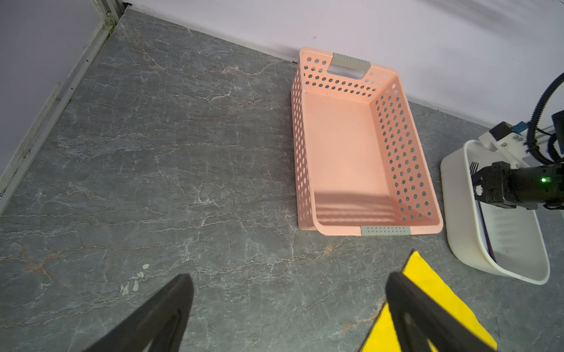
[INFO] the pink perforated basket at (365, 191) side relative to gripper (left/right): Right
[INFO] gripper advance to level with the pink perforated basket: 254 mm
